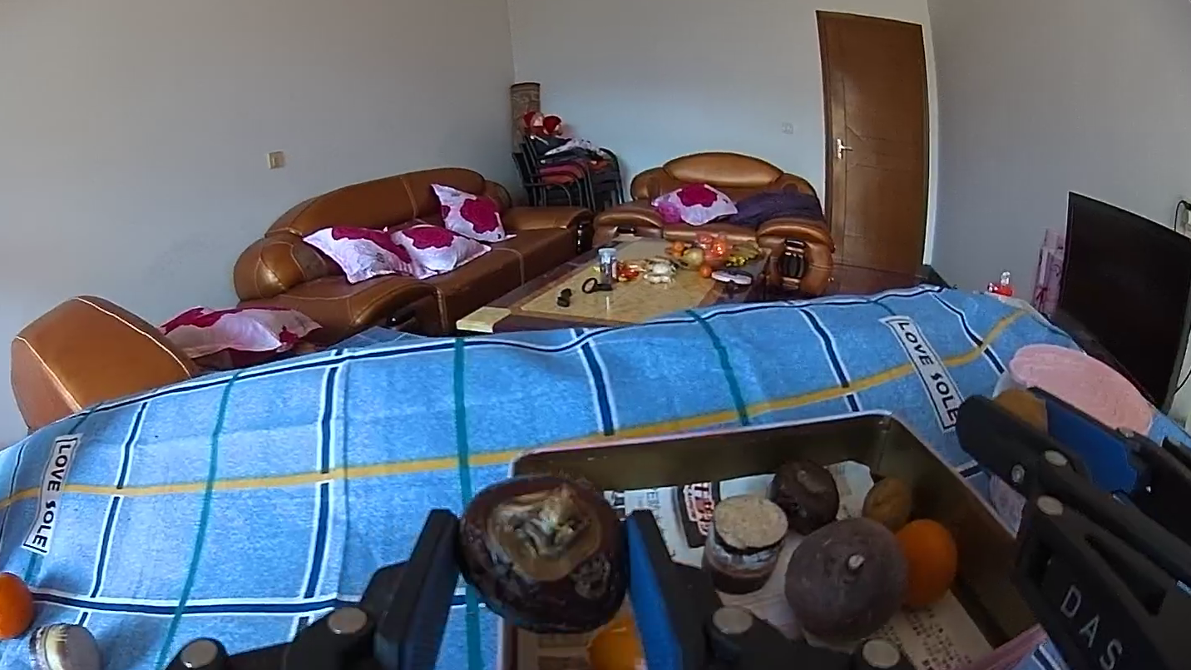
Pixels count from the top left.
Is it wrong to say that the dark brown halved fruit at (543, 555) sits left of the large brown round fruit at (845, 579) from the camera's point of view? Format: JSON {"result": "no"}
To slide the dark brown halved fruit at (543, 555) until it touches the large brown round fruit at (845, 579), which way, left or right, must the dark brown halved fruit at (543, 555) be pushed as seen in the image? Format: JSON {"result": "right"}
